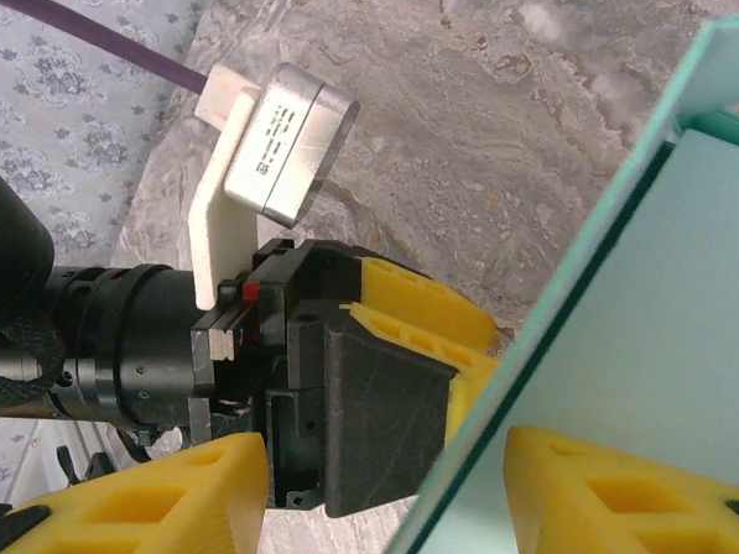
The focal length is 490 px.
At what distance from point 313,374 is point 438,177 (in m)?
0.166

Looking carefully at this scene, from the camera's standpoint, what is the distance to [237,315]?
0.143m

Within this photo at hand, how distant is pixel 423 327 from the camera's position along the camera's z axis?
19.7cm

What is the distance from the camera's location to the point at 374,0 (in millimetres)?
337

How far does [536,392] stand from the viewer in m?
0.091

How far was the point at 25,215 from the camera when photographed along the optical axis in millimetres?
144

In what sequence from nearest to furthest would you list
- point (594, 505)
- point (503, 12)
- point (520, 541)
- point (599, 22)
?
point (594, 505), point (520, 541), point (599, 22), point (503, 12)

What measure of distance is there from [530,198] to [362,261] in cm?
9.4

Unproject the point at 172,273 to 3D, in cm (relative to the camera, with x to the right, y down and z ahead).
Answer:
(-7.1, -0.1, 17.5)

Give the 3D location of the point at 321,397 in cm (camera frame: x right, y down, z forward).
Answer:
(-1.4, 3.4, 13.8)

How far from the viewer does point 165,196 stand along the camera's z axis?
0.514 meters

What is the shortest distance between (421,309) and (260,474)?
11.4cm

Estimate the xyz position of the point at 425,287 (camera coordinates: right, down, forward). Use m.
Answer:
(0.023, 0.004, 0.196)

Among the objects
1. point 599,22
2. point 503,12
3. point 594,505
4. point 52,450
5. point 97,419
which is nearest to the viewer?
point 594,505

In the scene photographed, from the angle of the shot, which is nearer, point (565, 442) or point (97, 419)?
point (565, 442)

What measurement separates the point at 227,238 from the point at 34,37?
50.5 cm

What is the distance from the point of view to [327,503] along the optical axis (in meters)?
0.142

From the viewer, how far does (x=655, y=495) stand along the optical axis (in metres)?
0.068

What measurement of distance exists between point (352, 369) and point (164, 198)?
17.89 inches

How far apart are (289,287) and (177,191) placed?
39.3cm

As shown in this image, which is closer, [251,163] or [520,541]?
[520,541]

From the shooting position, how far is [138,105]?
1.880 feet
